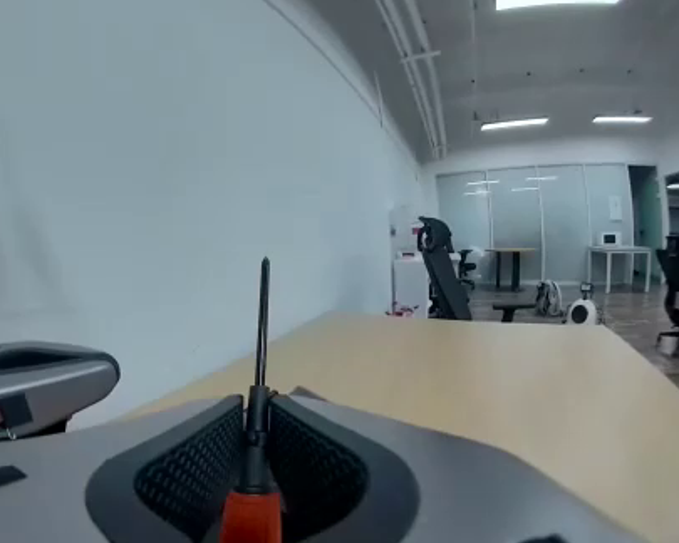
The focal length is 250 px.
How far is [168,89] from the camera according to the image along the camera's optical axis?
0.409 m

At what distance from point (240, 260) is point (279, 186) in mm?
309

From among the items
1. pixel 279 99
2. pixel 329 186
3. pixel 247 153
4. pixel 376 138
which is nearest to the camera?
pixel 247 153

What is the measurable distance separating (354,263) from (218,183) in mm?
955

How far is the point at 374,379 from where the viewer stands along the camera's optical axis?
53.2 centimetres

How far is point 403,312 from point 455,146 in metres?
3.757

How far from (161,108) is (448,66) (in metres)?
4.280

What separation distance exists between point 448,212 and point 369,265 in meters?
3.593

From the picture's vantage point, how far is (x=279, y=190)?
798 millimetres

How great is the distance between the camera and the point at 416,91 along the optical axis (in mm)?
2479

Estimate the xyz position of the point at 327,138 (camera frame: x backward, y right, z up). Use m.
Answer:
(-1.162, -0.033, 0.647)

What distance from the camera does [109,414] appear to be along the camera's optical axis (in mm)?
304

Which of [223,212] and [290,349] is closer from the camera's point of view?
[223,212]

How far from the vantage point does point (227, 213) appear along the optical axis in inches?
23.32

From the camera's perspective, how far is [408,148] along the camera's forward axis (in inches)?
140.15

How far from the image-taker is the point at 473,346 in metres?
0.672

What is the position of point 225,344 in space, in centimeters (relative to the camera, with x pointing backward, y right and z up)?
(-58.2, -28.1, -19.0)

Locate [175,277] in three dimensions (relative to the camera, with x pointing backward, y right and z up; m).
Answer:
(-0.455, -0.341, -0.014)

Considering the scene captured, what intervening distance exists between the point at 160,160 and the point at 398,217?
1967 mm

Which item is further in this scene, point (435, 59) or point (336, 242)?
point (435, 59)

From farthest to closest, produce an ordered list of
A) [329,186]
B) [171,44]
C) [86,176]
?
[329,186], [171,44], [86,176]

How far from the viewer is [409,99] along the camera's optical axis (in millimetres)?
3817

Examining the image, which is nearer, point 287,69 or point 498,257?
point 287,69
